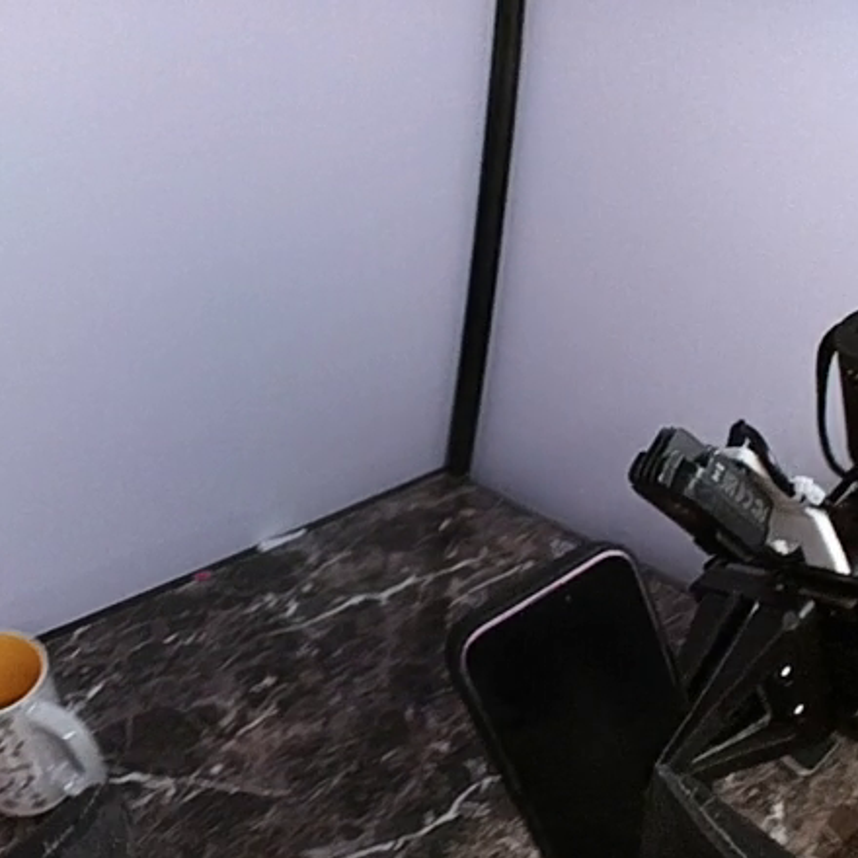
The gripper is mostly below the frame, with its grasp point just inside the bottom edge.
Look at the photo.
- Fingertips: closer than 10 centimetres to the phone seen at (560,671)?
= Nope
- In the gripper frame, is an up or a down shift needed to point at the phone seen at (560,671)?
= Down
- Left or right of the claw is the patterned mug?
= left
